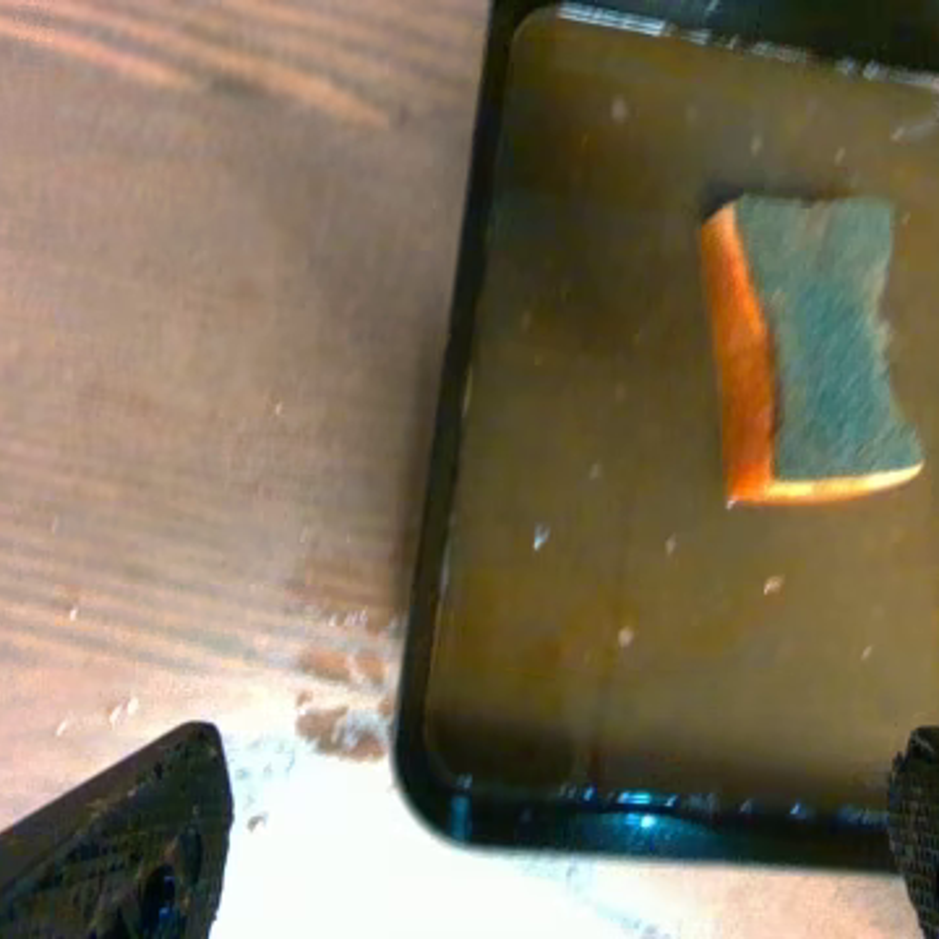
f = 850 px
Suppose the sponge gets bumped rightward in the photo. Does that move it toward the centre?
No.
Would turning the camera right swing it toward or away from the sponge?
Toward.
